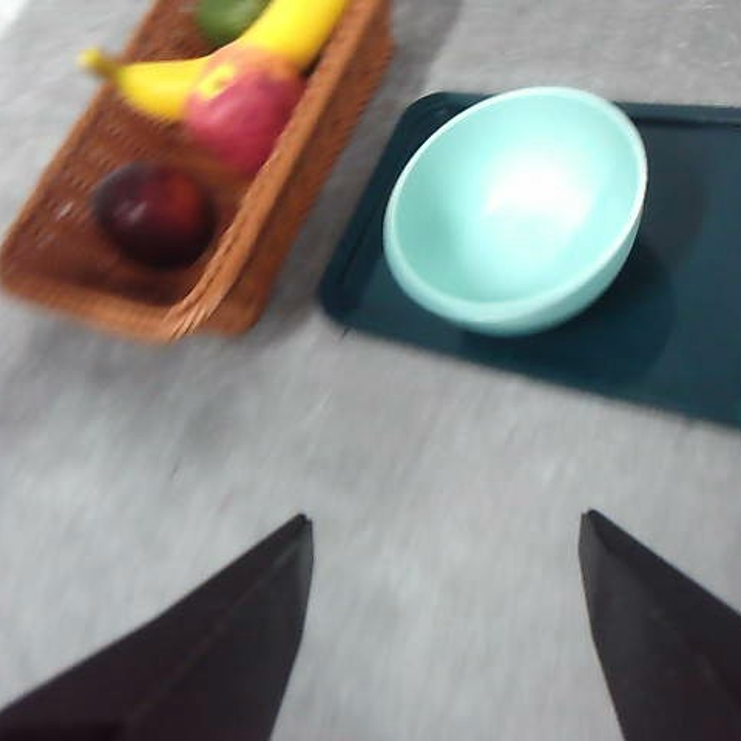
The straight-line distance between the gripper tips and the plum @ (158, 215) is fourteen inches.
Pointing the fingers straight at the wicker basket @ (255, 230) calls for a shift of four inches to the left and zero inches up.
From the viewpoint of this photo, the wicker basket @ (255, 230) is fifteen inches away.
